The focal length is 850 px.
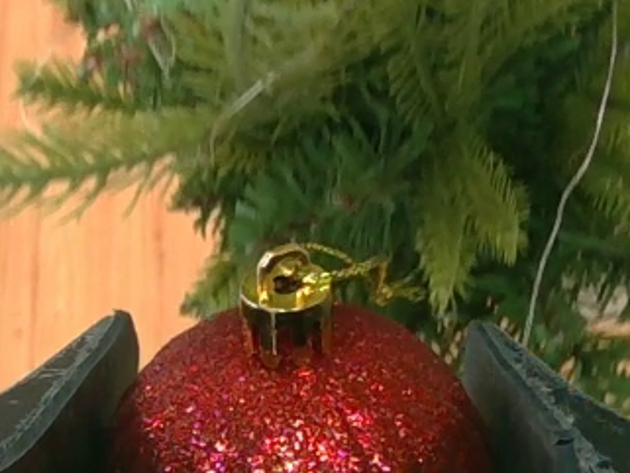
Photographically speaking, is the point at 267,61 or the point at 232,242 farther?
the point at 232,242

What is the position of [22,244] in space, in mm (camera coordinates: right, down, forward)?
(-265, 7, 766)

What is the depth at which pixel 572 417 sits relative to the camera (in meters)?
0.101

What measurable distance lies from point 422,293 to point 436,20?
0.199ft

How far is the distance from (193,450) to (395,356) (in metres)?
0.029

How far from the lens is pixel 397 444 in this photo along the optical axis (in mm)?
103

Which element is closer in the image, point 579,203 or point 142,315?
point 579,203

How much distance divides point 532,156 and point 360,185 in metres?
0.052

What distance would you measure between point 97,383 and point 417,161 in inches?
4.03

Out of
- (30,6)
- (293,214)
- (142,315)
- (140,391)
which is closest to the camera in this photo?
(140,391)

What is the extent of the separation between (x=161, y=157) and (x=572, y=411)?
89 mm

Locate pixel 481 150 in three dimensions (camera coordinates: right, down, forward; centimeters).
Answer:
(3.7, -1.9, 19.0)

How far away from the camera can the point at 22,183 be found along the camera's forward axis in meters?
0.149

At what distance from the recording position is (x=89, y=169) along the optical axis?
0.497ft

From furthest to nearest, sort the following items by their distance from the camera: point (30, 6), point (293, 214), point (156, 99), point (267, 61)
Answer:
1. point (30, 6)
2. point (293, 214)
3. point (156, 99)
4. point (267, 61)

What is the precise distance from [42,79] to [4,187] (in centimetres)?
9.3

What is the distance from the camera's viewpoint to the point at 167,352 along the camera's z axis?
4.53 inches

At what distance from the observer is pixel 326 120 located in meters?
0.192

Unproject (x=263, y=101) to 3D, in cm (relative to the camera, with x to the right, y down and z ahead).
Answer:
(-0.9, -2.4, 15.4)

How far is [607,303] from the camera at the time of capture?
0.731 ft

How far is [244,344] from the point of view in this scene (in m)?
0.109

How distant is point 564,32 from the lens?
0.204 m
